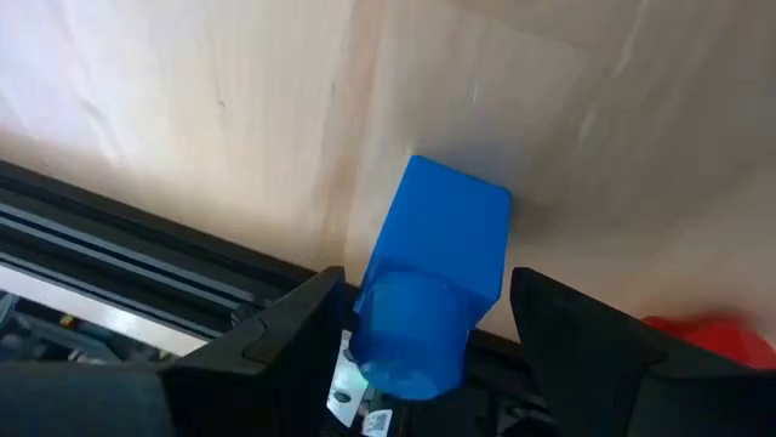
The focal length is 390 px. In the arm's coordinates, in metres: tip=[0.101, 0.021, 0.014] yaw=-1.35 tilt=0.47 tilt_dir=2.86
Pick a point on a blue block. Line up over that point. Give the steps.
Blue block: pixel (439, 279)
Where the gripper would land: (442, 224)
Error right in the picture ≈ 0.003 m
Error up in the picture ≈ 0.020 m (as if seen from straight overhead; perspective puts the point's pixel below the landing spot)
Picture right, in the arm's axes = (cos(yaw), sin(yaw)) = (cos(-1.35), sin(-1.35)) = (0.219, -0.976)
Picture up, in the arm's axes = (-sin(yaw), cos(yaw)) = (0.976, 0.219)
Move = error right * picture right + error up * picture up = 0.003 * (0.219, -0.976) + 0.020 * (0.976, 0.219) = (0.020, 0.001) m
Target = tip + move = (0.101, 0.021) + (0.020, 0.001) = (0.121, 0.022) m
Distance to move = sqrt(0.020^2 + 0.001^2) = 0.02002 m
Lined up already (within 0.02 m)? 0.02002 >= 0.02, so no
